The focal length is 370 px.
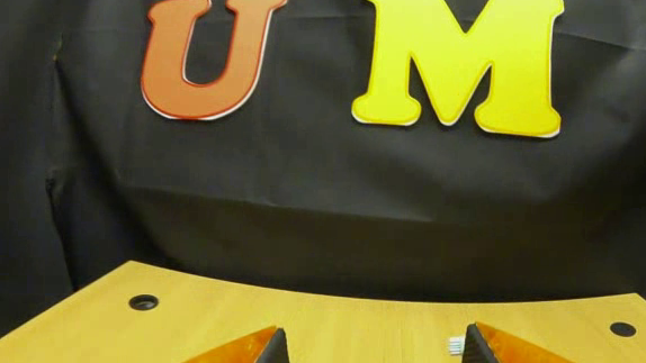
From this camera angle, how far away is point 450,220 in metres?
0.521

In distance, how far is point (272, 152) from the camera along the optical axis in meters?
0.558

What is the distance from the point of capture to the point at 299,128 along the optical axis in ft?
1.802

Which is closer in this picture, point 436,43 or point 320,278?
point 436,43

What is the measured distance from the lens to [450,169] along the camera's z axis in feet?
1.675

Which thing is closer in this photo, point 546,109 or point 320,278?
point 546,109

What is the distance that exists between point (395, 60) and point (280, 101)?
194 millimetres

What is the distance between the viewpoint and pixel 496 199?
0.502 metres

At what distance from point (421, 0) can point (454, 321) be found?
0.573 meters

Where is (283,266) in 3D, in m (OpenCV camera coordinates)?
(-0.070, 0.161, 0.580)

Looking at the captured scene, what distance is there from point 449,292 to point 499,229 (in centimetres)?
14.8

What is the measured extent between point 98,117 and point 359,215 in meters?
0.521

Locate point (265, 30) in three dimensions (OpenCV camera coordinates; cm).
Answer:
(-10.8, -28.9, 55.5)

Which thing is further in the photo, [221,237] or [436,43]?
[221,237]

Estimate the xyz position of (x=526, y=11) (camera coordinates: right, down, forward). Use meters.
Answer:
(0.315, -0.318, 0.446)

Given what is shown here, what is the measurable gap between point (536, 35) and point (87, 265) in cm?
94.4

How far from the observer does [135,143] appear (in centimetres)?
58.5

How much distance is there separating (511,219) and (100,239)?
0.746 m

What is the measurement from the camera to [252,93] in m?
0.559

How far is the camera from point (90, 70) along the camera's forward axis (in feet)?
1.825

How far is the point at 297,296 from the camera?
539 millimetres
